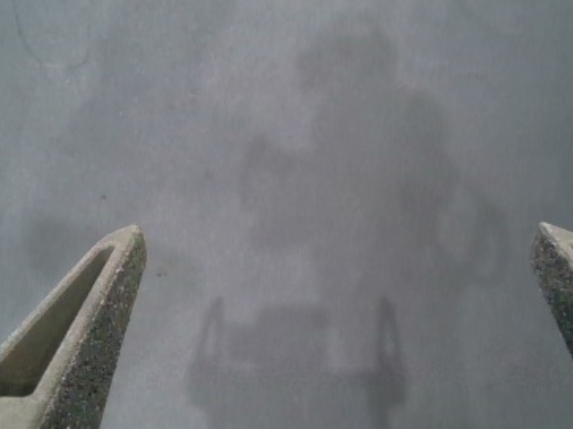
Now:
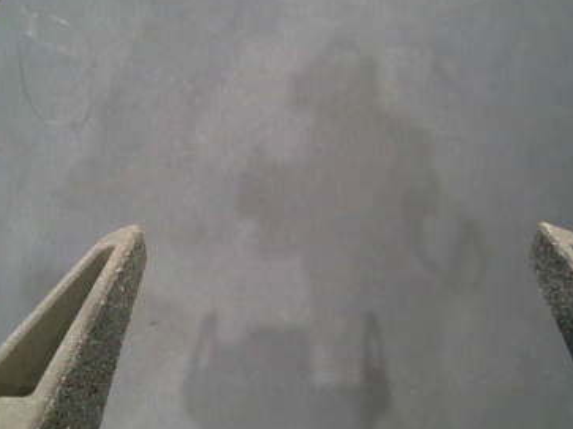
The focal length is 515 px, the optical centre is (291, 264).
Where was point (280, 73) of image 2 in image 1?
[289, 9]
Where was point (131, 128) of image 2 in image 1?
[133, 70]
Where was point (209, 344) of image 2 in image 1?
[218, 296]
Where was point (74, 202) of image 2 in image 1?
[75, 149]
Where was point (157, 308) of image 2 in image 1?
[163, 258]
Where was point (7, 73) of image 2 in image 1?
[1, 13]
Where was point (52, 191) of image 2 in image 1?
[52, 138]
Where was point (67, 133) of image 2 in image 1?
[65, 76]
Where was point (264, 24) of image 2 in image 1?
out of view
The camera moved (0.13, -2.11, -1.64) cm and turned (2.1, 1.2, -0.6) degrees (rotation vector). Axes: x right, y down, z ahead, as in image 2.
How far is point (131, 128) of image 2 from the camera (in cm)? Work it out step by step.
Same point in image 1: (133, 70)
Lens distortion: small
Without the rotation = (133, 70) rotated by (-2.1, -1.2, 0.6) degrees = (125, 88)
Shift in y = 88 - 128 = -40 px
Pixels from centre = 88 - 264 = -176 px
Depth = (focal length · move down - pixels from centre · move ahead) / shift = (515 · (-2.11) - (-176) · (-1.64)) / (-40) = (-1086.65 - 288.64) / (-40) = -1375.29 / (-40) = 34.4 cm
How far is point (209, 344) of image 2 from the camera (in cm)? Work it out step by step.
Same point in image 1: (218, 296)
Lens distortion: small
Without the rotation = (218, 296) rotated by (-2.1, -1.2, 0.6) degrees = (206, 314)
Shift in y = 314 - 344 = -30 px
Pixels from centre = 314 - 264 = 50 px
Depth = (focal length · move down - pixels from centre · move ahead) / shift = (515 · (-2.11) - 50 · (-1.64)) / (-30) = (-1086.65 - (-82)) / (-30) = -1004.65 / (-30) = 33.5 cm
